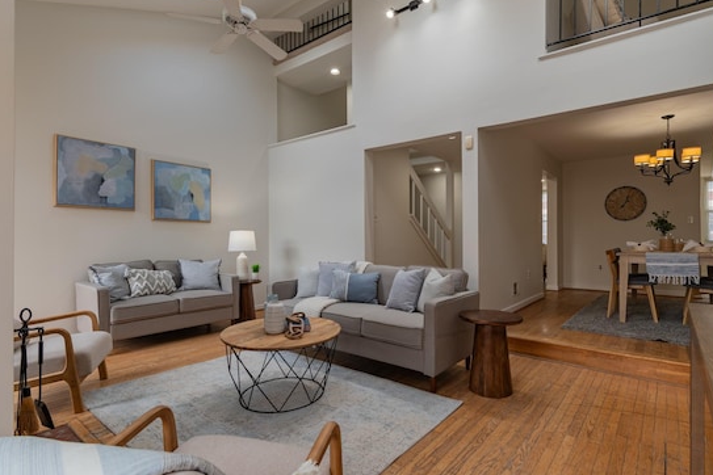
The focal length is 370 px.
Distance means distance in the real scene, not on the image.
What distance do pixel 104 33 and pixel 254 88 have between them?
6.38 ft

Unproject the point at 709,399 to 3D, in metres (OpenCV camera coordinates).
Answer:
(0.76, 0.35, 0.77)

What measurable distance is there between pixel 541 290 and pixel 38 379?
19.4 feet

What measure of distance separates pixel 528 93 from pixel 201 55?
14.3ft

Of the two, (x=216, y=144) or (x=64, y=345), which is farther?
(x=216, y=144)

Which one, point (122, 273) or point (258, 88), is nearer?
point (122, 273)

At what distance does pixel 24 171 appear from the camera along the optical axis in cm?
392

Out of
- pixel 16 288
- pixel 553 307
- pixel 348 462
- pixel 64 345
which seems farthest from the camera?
pixel 553 307

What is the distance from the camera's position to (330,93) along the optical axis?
23.2 feet

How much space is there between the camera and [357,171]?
4819 millimetres

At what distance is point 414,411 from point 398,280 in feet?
3.88

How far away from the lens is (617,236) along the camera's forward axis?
6.46m

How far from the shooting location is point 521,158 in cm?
489

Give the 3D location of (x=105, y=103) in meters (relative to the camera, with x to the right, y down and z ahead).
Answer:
(-2.92, -1.58, 4.44)

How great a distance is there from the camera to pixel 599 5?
12.0ft

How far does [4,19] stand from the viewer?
1304 millimetres

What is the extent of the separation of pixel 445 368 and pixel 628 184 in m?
5.78

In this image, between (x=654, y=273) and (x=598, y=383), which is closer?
(x=598, y=383)

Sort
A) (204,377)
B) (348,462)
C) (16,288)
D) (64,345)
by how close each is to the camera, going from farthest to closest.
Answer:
1. (16,288)
2. (204,377)
3. (64,345)
4. (348,462)

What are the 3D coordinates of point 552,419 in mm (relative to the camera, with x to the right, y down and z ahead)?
(1266, 1169, 2349)

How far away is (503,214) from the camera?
171 inches

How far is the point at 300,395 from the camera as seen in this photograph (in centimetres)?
279

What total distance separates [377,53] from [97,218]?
386cm
